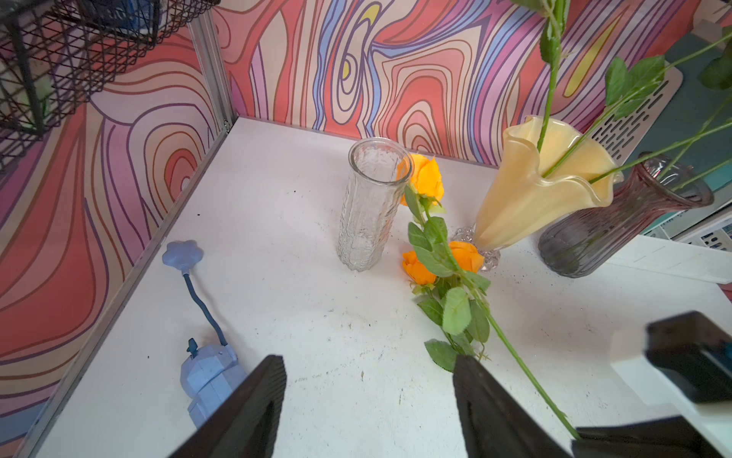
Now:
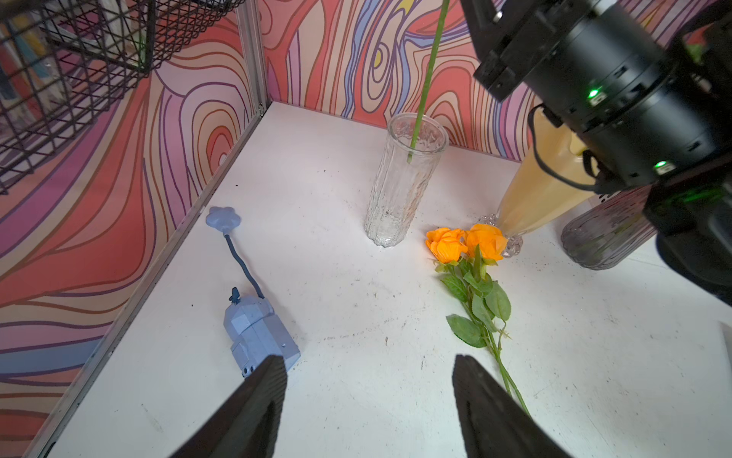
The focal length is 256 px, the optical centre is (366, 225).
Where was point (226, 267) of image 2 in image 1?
[185, 310]
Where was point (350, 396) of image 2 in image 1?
[324, 443]
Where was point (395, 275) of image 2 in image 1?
[371, 301]
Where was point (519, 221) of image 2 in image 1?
[494, 237]
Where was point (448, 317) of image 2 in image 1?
[427, 343]
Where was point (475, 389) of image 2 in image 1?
on the gripper
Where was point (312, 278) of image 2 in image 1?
[282, 312]
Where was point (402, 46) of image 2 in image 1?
[370, 57]
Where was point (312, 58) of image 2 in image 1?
[277, 71]
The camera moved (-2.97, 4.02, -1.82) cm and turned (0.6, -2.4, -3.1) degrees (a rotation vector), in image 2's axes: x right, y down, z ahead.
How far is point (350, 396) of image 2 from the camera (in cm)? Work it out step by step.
Same point in image 1: (324, 443)
Lens distortion: small, but non-square pixels can throw off triangulation
Depth ≈ 31.5 cm
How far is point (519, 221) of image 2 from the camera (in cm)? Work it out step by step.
Same point in image 1: (494, 237)
Lens distortion: small
Without the rotation = (494, 237) rotated by (-0.6, 2.4, 3.1) degrees = (507, 247)
Shift in y = 247 - 221 = 26 px
Pixels from centre = 247 - 225 = 22 px
Depth = (focal length * move down - pixels from centre * move ahead) / shift = (256 * 4.02 - 22 * (-1.82)) / 26 = (1029.12 - (-40.04)) / 26 = 1069.16 / 26 = 41.1 cm
